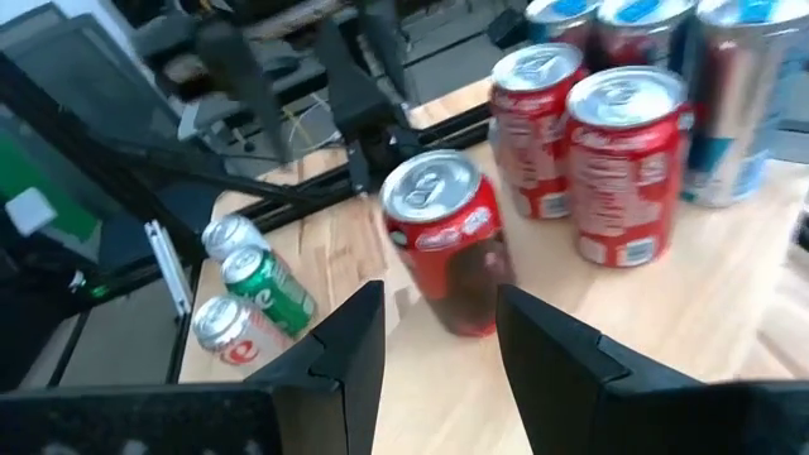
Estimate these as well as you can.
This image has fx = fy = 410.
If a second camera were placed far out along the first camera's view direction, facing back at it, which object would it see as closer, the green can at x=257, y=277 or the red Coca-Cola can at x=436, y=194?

The green can

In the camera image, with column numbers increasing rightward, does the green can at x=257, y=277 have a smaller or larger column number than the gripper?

Smaller

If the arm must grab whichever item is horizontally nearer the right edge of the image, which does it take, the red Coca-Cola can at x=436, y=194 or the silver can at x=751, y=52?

The silver can

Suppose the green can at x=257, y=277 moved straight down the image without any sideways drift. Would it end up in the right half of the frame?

No

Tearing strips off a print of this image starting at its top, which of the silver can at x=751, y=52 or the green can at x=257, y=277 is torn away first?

The silver can

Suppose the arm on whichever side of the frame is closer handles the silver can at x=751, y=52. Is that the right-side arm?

Yes

